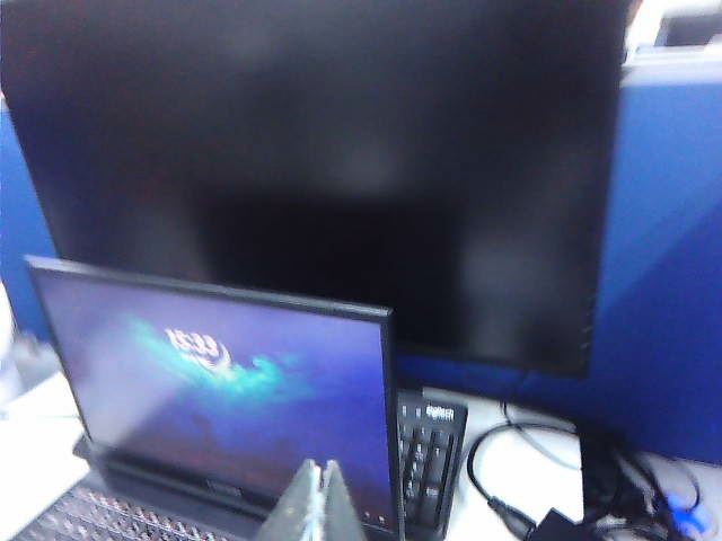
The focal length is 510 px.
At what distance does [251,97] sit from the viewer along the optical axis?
1.505 ft

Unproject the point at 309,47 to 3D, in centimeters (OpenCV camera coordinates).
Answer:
(-4.7, -18.1, 42.1)

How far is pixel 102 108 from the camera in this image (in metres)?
0.522

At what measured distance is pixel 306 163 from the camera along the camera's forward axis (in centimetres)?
46.8

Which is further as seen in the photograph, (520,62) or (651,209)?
(651,209)

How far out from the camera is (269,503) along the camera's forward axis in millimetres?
480

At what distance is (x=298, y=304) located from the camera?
0.376 metres

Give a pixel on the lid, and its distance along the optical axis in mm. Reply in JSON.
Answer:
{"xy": [243, 395], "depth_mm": 436}

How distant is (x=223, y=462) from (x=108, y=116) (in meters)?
0.363

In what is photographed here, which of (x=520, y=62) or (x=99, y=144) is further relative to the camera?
(x=99, y=144)

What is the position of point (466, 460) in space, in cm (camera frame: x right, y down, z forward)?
(10.9, 21.2, 56.8)

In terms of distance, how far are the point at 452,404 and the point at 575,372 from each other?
145 millimetres

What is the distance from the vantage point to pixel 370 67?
0.412 meters

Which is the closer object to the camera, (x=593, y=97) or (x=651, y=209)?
(x=593, y=97)

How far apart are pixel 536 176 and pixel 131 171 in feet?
1.342

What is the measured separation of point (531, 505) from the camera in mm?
507

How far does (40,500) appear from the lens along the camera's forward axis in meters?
0.546

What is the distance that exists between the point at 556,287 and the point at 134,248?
0.458 m
